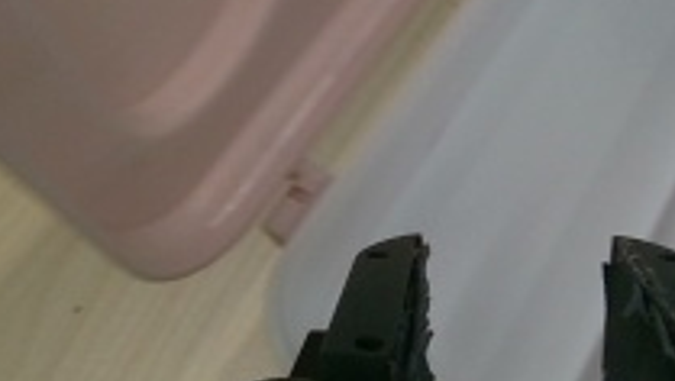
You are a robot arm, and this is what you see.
Estimate the real-world distance between the surface at [108, 340] and the surface at [234, 253]. [millimeters]

The segment joining the surface at [108, 340] and the surface at [234, 253] has a length of 61 millimetres.

how far away is the surface at [37, 237] from the camera in this shot
[millimeters]

The depth of the surface at [37, 237] is 331 millimetres.

Compute the depth of the surface at [234, 253] in camera coordinates. [millimeters]

From where the picture was taken, the surface at [234, 253] is about 310 millimetres away.

